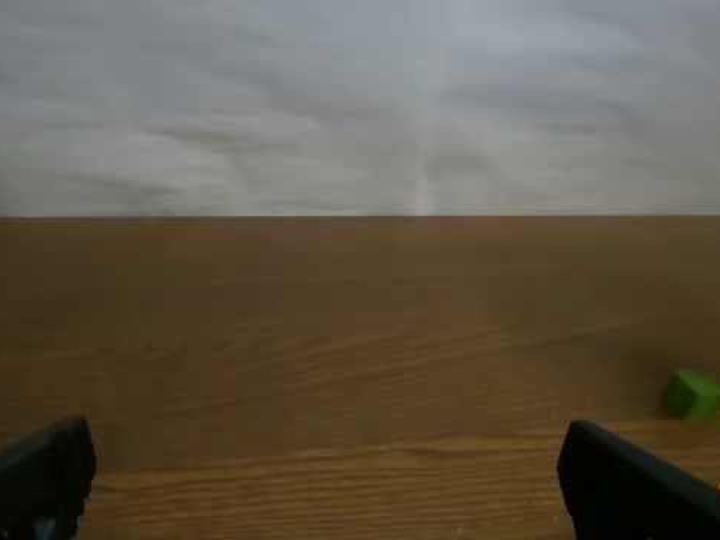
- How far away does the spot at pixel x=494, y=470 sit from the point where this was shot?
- 12.5 inches.
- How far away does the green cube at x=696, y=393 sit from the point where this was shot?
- 14.8 inches.
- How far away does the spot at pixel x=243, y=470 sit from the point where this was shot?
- 11.5 inches.
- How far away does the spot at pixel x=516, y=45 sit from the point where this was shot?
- 24.1 inches.
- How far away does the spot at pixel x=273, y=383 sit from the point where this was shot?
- 14.3 inches.
